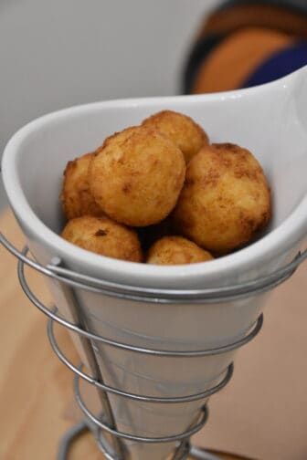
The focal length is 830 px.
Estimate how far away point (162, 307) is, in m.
0.25
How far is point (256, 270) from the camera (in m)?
0.25
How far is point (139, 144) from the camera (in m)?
0.28
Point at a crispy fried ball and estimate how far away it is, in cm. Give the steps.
Location: (223, 198)
Endpoints: (212, 251), (233, 144)
Size in pixels = sqrt((233 - 212)**2 + (251 - 144)**2) = 109 px
Actual size ~ 3.8 cm
Depth = focal length * actual size / size in pixels = 830 * 3.8 / 109 = 28.9 cm
